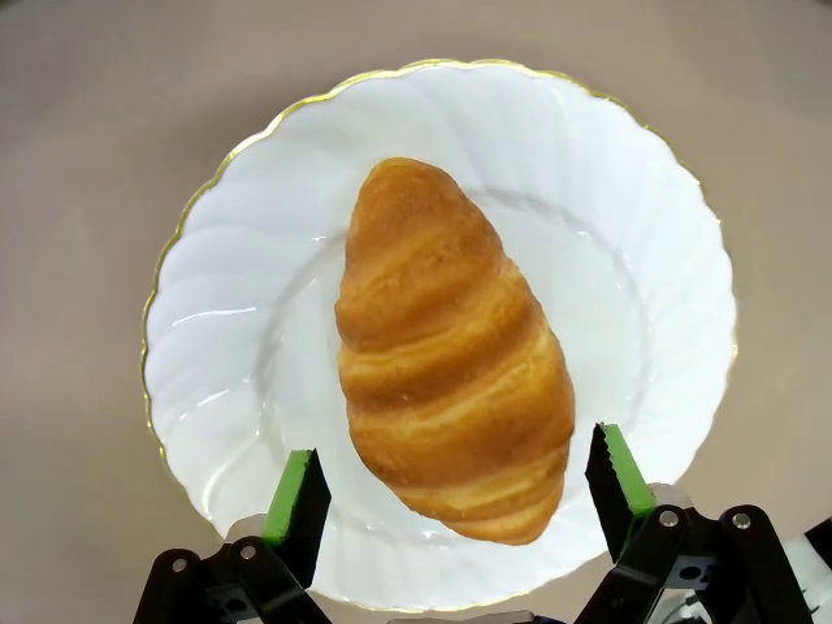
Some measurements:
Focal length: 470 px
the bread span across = 6.2 cm
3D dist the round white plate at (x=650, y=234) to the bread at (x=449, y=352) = 8.7 cm
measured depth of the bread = 11.8 cm
